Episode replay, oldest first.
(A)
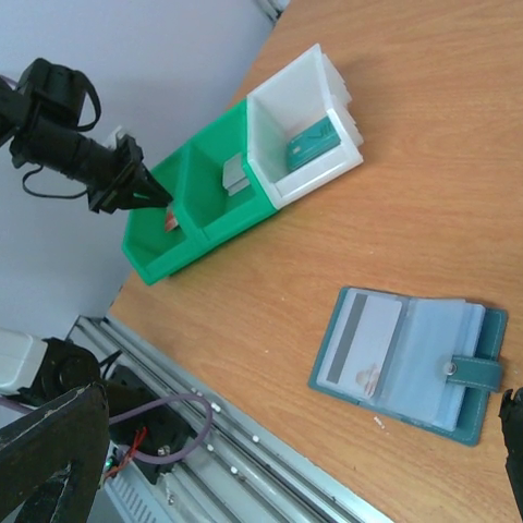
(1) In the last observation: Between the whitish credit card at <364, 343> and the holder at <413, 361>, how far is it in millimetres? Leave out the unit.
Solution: 51
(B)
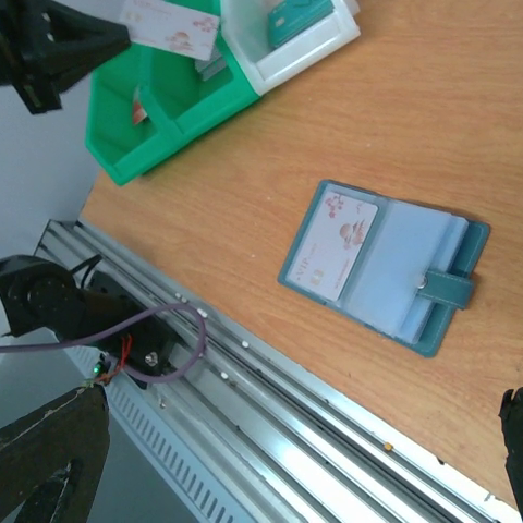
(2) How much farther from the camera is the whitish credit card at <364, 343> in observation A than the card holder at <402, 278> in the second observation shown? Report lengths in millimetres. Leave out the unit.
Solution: 69
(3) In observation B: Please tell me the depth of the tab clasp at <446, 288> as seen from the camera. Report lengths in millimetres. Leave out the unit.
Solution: 288
